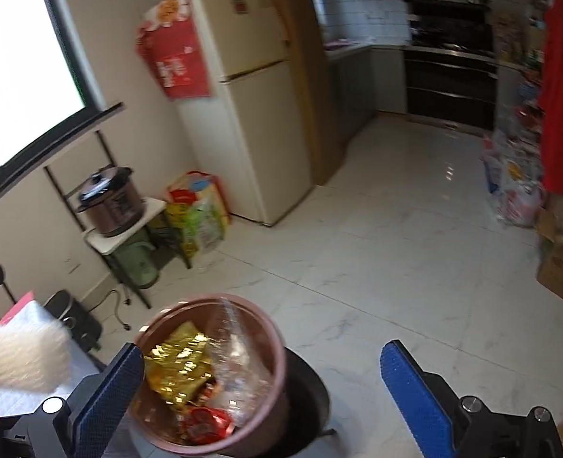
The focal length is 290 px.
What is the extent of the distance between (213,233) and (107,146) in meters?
0.783

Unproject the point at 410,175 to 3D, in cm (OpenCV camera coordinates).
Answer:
(89.0, -38.0, 187.2)

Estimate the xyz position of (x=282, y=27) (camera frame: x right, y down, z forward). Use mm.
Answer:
(27, -1073, 1297)

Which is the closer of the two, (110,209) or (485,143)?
(110,209)

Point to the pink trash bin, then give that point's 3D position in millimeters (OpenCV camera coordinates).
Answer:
(214, 372), at (-102, 222, 410)

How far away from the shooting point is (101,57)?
3.775 feet

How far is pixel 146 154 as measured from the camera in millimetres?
1551

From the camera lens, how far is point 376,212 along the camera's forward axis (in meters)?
1.635

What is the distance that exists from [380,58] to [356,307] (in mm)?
2381

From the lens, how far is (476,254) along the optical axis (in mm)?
1256

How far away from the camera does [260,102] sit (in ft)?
4.416

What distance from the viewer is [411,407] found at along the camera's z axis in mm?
77

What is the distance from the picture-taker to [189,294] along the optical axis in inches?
55.85

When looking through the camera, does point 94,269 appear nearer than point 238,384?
No

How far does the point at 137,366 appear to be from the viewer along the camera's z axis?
0.300ft

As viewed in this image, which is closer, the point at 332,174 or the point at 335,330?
the point at 335,330

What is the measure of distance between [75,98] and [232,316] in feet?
5.294

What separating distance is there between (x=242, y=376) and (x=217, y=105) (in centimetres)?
123.7
